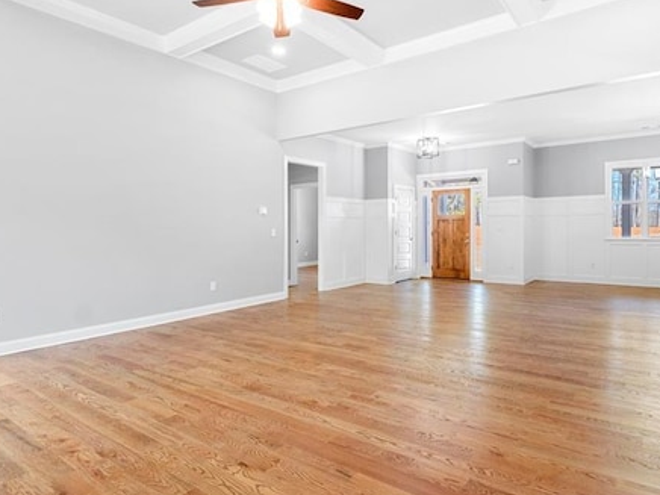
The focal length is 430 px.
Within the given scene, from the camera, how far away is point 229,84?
20.4 ft

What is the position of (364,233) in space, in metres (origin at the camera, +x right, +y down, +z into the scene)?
(0.77, -0.30, 9.20)

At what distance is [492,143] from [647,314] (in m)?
4.71

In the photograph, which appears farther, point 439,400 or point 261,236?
point 261,236

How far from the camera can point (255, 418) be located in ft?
9.05

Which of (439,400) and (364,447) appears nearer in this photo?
(364,447)

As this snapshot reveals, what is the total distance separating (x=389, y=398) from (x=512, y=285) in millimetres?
6400

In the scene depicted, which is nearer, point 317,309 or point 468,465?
point 468,465

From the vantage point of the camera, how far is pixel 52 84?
4616mm

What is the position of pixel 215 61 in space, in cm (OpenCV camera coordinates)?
(-153, -254, 591)

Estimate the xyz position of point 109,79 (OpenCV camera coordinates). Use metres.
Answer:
(-2.47, -1.91, 5.04)

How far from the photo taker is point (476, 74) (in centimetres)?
459

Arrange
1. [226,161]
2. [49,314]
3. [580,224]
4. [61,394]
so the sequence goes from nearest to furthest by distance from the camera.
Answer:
[61,394]
[49,314]
[226,161]
[580,224]

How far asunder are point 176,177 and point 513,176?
258 inches

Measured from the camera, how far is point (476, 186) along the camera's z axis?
9.26 meters

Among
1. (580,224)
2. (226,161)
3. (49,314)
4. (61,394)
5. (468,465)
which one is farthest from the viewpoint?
(580,224)

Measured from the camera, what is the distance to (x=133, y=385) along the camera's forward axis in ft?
11.2

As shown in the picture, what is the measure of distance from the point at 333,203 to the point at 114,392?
18.6ft

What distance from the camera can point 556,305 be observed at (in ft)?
20.5

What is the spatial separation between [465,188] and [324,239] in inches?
141

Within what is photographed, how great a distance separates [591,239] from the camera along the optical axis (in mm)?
8471

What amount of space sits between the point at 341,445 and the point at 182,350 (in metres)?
2.49

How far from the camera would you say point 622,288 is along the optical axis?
7762 mm
